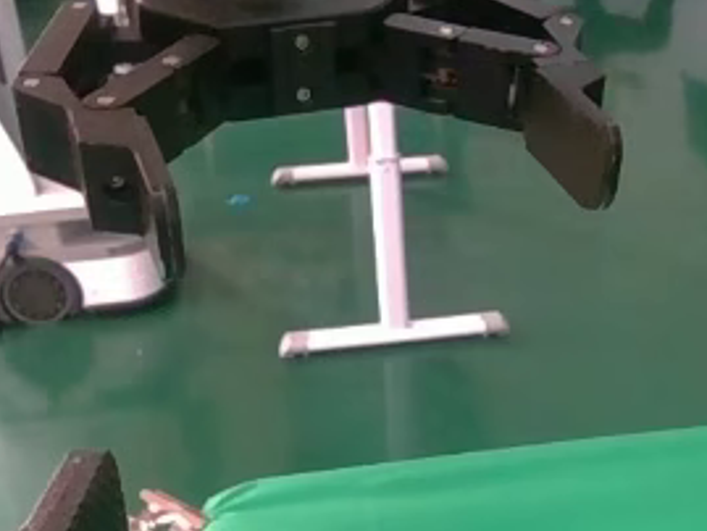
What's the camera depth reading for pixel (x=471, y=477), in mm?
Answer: 955mm
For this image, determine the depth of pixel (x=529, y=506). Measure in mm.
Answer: 917mm
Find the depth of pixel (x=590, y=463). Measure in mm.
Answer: 963mm
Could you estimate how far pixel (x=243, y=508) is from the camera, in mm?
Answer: 928mm
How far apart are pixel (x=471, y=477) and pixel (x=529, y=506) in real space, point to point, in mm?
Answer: 61mm
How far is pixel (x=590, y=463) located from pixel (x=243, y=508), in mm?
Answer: 297mm
